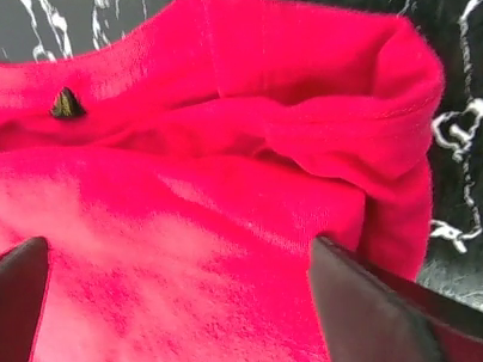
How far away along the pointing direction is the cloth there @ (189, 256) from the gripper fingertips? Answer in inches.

0.2 in

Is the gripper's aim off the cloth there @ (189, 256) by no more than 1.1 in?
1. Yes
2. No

1

